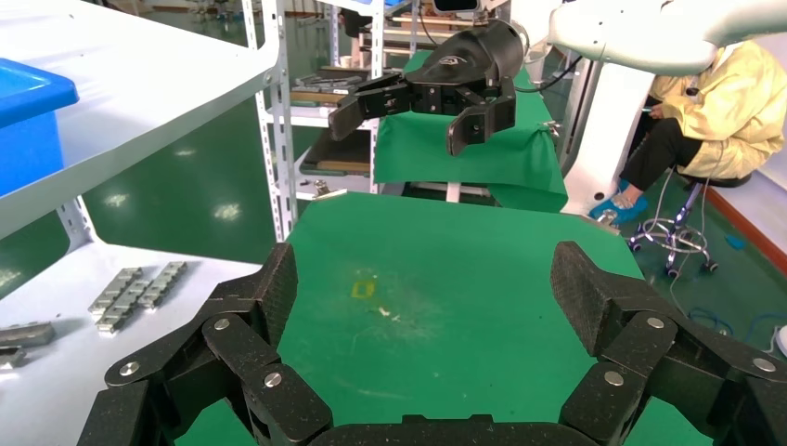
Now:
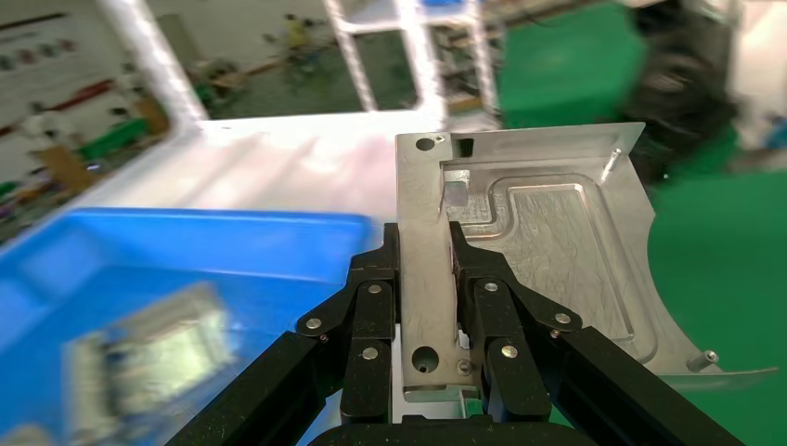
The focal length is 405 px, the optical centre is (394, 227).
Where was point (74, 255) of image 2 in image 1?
out of view
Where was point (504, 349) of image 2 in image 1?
on the gripper
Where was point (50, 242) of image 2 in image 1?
out of view
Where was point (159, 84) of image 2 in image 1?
out of view
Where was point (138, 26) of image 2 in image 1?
out of view
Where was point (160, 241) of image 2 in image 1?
out of view
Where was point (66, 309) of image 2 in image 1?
out of view
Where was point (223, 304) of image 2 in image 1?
out of view
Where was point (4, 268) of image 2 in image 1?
out of view
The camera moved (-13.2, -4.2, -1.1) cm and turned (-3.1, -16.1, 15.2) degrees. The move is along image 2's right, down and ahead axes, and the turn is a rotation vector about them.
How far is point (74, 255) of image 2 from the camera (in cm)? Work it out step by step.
Same point in image 1: out of view, so can't triangulate
Estimated depth ≈ 49.6 cm
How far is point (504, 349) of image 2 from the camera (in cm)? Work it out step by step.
Same point in image 1: it moves with the camera, so can't triangulate
Estimated depth ≈ 9.6 cm
